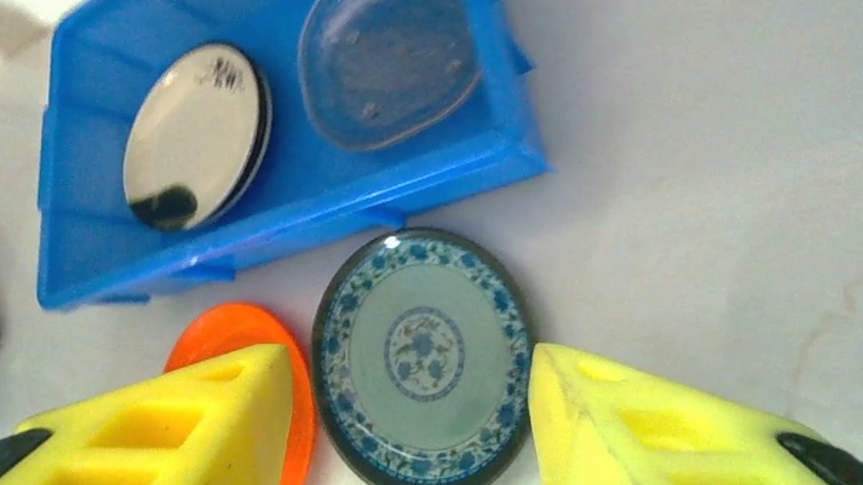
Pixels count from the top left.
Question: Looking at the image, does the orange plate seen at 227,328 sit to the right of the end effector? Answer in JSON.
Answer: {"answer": false}

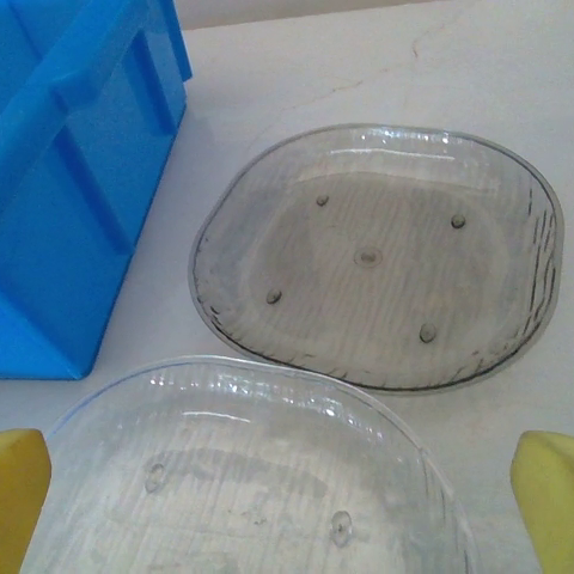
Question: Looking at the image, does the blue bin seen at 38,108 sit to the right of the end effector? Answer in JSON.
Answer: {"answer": false}

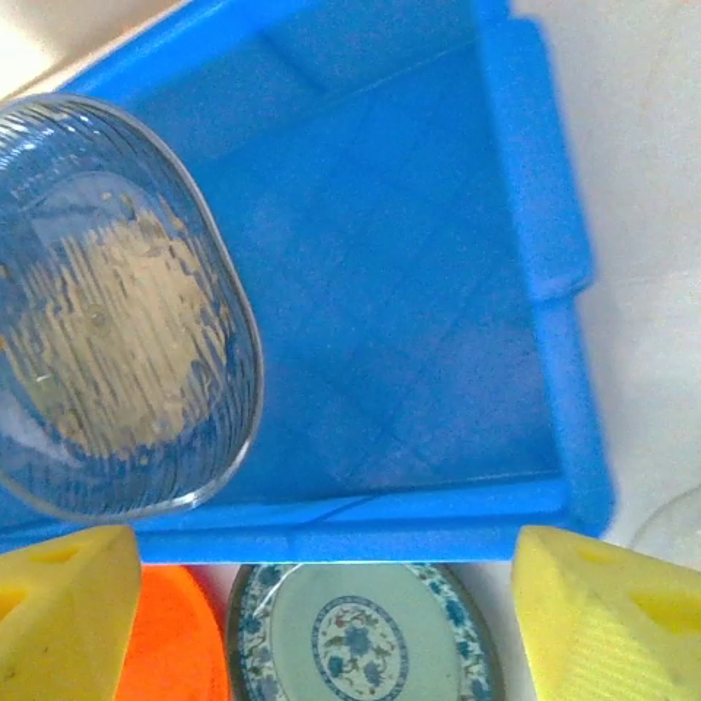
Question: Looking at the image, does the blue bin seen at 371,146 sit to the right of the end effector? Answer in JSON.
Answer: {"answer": true}

